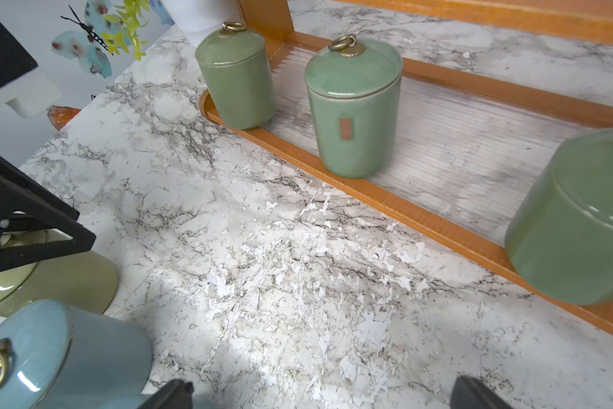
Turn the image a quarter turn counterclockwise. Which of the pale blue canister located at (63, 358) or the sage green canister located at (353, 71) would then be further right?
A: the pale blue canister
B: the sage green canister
A
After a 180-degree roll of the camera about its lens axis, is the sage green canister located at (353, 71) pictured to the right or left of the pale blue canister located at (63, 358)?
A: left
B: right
A
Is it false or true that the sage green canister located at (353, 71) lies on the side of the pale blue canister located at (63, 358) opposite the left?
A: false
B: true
B
